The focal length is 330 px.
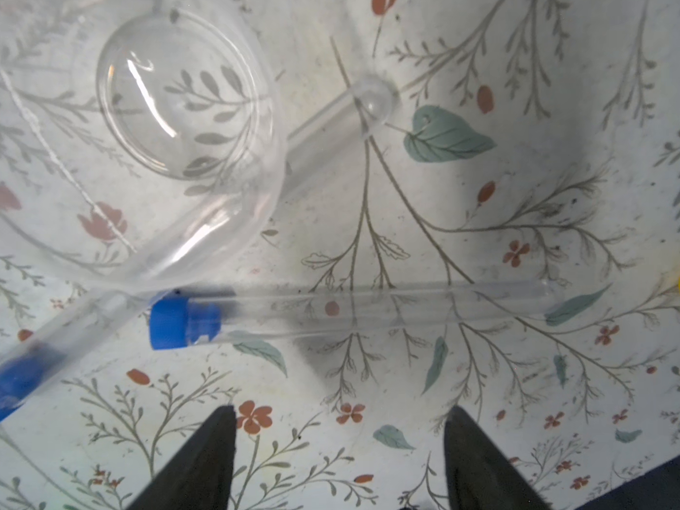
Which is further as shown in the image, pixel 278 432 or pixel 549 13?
pixel 278 432

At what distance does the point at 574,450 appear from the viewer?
0.226 metres

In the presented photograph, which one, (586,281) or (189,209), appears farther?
(586,281)

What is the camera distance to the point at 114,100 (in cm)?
8.5

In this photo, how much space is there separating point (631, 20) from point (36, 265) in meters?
0.202

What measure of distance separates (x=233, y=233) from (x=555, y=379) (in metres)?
0.187

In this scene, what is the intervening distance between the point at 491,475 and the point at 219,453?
63mm

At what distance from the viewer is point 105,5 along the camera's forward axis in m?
0.076

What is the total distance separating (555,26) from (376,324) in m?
0.115

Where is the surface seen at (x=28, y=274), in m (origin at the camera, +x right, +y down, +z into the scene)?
(-0.097, 0.005, 0.102)

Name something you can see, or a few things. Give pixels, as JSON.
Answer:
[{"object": "round clear flask", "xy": [179, 95]}]

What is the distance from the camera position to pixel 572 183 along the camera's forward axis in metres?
0.126

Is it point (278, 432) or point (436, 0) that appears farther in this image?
point (278, 432)

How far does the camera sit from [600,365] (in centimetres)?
18.7

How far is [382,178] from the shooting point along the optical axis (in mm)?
110

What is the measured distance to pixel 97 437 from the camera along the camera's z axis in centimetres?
13.8

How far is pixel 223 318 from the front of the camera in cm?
12.3

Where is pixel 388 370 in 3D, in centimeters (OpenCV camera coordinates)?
(2.2, 5.0, 15.4)
